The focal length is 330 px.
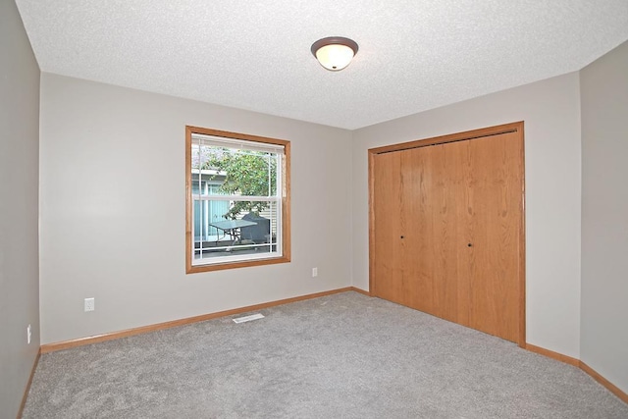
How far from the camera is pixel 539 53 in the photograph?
7.98 feet

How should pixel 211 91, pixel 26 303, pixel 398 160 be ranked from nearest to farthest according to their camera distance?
pixel 26 303 → pixel 211 91 → pixel 398 160

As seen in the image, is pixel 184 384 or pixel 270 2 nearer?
pixel 270 2

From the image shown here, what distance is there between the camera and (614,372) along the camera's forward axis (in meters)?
2.29

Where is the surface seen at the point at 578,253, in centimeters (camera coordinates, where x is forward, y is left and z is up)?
(271, -215, -36)

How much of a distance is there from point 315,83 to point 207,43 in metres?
1.09

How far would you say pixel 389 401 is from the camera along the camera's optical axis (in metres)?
2.18

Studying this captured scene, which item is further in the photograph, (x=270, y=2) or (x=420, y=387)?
(x=420, y=387)

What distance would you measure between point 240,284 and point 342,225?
1.73 meters

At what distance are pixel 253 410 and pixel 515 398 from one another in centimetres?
172

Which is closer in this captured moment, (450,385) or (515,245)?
(450,385)

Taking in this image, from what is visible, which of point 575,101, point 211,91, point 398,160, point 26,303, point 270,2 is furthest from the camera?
point 398,160

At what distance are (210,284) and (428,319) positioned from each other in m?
2.48

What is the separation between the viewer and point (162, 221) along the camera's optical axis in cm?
343

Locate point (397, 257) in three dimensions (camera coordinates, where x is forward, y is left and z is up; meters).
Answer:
(4.34, -1.09, -0.63)

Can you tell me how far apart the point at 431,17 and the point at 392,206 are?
2.68 m

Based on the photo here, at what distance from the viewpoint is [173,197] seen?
3.49 m

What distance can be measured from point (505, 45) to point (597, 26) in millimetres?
490

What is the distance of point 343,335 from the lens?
3293 millimetres

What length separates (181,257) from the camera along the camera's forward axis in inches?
139

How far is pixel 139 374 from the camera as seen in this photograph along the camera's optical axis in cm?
250

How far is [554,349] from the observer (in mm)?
2830

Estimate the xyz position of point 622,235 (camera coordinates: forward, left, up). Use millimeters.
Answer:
(2254, -2089, -179)
